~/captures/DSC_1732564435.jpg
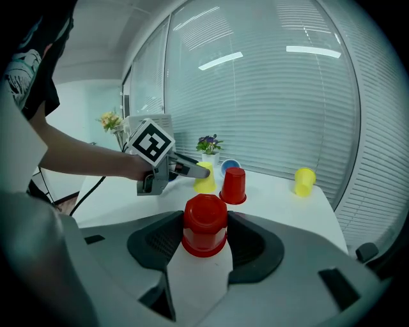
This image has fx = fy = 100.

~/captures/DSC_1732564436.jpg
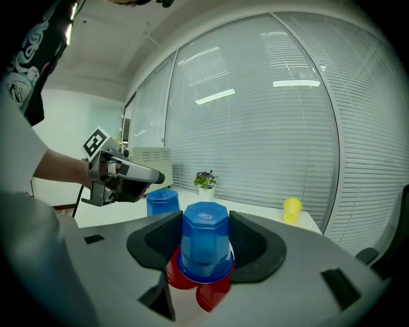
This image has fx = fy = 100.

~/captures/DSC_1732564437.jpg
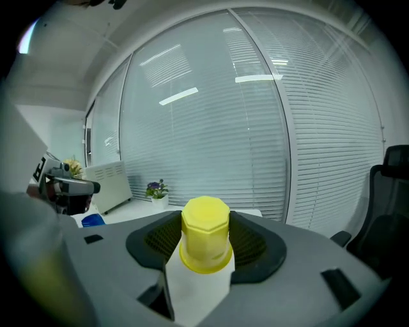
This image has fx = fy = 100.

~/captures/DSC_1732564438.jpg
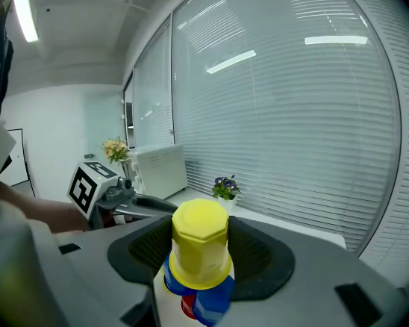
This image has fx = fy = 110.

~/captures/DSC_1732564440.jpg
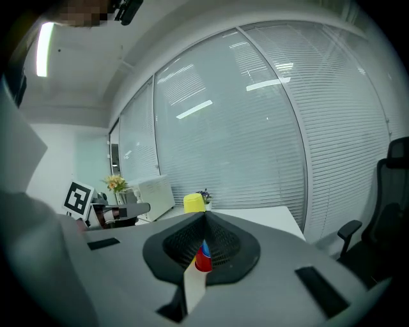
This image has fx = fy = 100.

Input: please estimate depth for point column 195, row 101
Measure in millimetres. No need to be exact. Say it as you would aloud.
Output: six hundred fifty-two millimetres
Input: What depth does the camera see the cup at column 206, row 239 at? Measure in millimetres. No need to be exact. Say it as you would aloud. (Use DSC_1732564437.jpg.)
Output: seventy-two millimetres
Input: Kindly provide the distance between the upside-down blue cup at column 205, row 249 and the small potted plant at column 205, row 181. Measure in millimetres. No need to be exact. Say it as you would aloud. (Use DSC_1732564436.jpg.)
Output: three hundred seventy-three millimetres
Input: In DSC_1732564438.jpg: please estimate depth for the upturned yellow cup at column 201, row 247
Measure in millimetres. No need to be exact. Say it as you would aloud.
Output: seventy-two millimetres
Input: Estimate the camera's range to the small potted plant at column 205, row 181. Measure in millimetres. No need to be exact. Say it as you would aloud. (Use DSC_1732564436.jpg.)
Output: four hundred forty-seven millimetres
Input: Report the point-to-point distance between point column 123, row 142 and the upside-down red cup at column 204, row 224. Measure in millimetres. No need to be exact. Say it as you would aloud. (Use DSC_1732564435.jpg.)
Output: seven hundred thirty-two millimetres
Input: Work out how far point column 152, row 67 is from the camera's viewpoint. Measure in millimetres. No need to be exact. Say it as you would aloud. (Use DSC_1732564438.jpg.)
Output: eight hundred forty-three millimetres
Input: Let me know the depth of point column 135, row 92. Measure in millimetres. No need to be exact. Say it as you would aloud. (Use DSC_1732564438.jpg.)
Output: one thousand two hundred thirty-four millimetres
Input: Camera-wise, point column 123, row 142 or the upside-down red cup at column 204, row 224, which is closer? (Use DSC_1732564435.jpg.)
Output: the upside-down red cup at column 204, row 224
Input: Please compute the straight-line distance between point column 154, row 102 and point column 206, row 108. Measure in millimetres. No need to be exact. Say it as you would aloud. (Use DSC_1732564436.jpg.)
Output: seven hundred fifty-four millimetres
